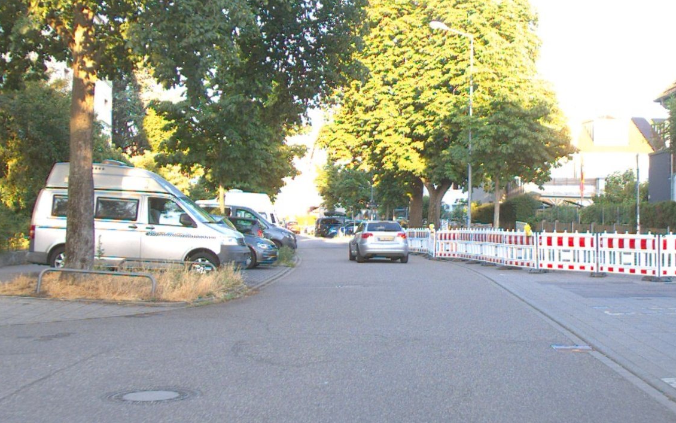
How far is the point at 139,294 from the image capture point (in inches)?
695

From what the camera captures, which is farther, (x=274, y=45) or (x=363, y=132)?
(x=363, y=132)

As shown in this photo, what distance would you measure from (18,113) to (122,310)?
14.8 meters

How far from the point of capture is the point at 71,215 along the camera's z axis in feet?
73.5

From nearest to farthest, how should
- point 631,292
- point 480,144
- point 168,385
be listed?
point 168,385 < point 631,292 < point 480,144

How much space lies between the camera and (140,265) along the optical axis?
21.8 meters

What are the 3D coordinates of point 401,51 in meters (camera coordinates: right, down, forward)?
(3.40, -8.21, 51.77)

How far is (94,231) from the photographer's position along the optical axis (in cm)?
1909

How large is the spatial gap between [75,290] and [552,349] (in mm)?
9450

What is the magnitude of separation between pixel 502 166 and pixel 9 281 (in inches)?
807

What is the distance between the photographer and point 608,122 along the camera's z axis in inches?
2678

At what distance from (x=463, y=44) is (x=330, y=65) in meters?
27.6

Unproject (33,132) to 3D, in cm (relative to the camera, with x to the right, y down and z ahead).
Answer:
(-890, -222, 2929)

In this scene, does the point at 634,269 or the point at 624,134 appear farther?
the point at 624,134

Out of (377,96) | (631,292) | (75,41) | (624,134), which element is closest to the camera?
(75,41)

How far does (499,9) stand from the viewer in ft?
160

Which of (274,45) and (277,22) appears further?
(274,45)

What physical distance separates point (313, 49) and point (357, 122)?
3247 cm

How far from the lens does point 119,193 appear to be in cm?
2208

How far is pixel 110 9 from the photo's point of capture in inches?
724

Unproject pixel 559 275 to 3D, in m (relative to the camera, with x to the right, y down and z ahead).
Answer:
(6.04, 1.68, 26.06)

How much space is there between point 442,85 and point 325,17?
92.2 ft

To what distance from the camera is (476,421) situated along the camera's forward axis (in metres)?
7.13
